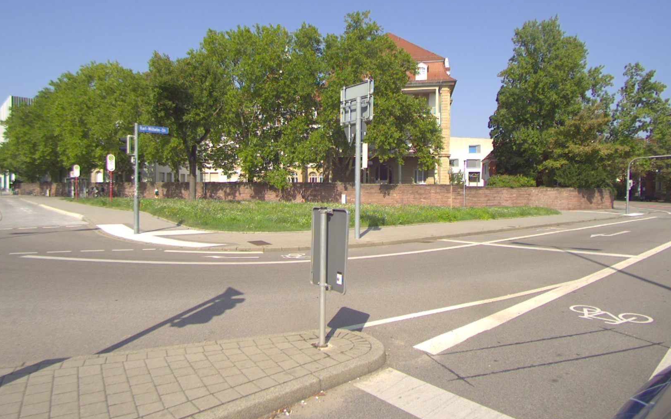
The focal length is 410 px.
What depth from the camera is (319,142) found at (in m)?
38.1

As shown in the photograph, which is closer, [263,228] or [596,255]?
[596,255]

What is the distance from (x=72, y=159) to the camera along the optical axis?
47347 millimetres

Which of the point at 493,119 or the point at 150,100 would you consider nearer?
the point at 150,100

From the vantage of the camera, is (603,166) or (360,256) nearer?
(360,256)

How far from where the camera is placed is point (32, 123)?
5336cm

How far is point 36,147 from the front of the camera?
52027 mm

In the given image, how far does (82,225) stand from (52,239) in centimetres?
373

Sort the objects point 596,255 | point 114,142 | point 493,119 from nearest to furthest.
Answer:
point 596,255, point 114,142, point 493,119

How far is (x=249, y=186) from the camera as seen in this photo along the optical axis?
152 ft

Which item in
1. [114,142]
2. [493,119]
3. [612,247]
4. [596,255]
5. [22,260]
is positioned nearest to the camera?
[22,260]

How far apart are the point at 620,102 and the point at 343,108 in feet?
144

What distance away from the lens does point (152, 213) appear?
19.0 m

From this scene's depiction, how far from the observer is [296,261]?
9.52 m

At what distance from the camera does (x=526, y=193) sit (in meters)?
42.3

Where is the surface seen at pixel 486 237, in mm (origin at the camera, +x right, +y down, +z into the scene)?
(5643, 1007, 15842)

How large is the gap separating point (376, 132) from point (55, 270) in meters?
35.6

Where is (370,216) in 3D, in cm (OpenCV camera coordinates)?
(153, 30, 1869)

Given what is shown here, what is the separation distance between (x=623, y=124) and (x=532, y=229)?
3669 centimetres

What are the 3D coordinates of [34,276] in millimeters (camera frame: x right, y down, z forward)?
(-5165, 1118, 6826)

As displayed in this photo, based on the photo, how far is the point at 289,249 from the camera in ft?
38.6

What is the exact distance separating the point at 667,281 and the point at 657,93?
157ft

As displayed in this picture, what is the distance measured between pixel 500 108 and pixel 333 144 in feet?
118
